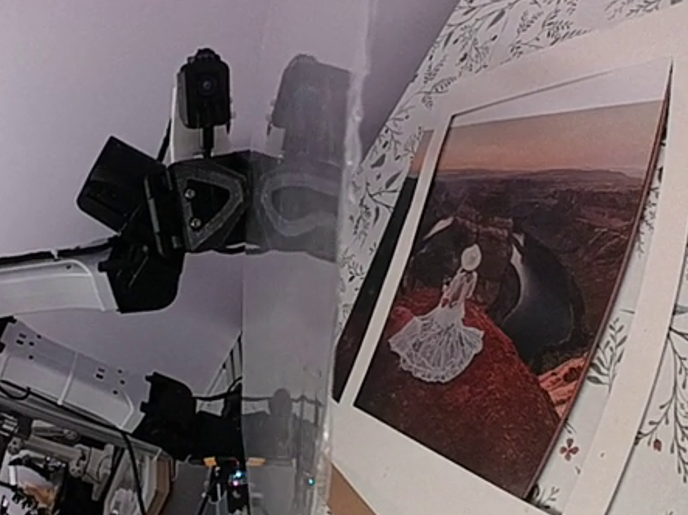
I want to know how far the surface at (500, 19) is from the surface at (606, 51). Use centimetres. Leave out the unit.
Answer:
19.4
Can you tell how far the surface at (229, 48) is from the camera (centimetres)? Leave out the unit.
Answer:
65.0
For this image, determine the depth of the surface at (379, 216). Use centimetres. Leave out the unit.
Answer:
60.1
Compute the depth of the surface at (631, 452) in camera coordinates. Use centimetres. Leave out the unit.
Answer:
23.8
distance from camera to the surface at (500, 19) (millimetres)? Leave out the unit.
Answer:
528
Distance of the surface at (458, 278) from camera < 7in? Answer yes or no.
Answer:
No.
